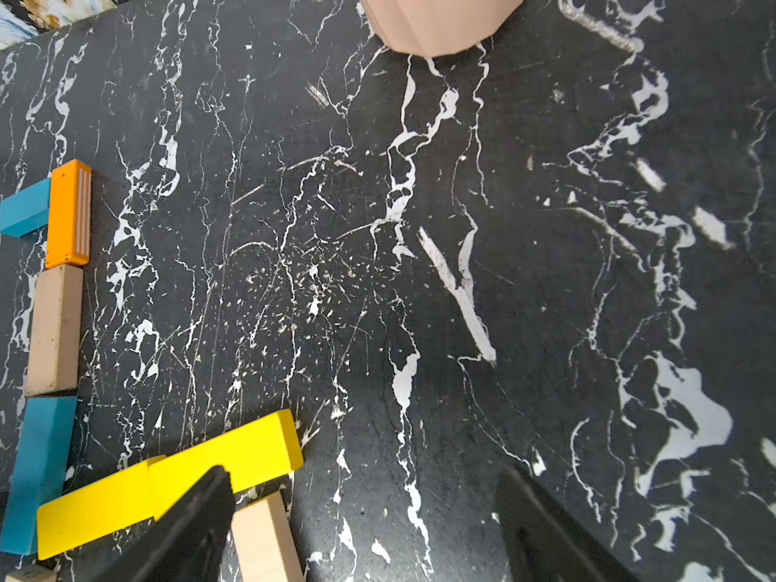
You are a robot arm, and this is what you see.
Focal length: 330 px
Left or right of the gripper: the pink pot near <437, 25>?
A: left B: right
B
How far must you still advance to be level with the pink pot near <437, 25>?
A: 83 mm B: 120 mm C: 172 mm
C
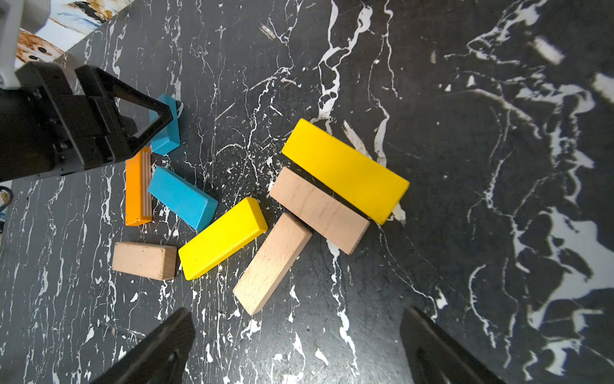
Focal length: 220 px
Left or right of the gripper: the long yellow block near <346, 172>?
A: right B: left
A
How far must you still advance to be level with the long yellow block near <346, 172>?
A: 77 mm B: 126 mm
A
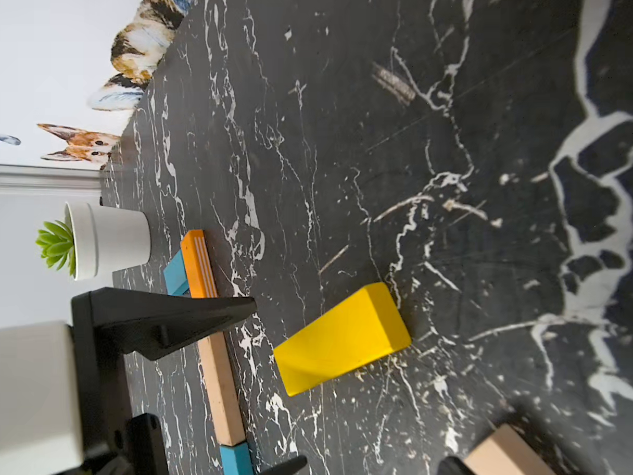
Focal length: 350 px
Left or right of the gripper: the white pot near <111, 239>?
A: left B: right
A
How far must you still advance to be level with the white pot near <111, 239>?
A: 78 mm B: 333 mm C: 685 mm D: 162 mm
B
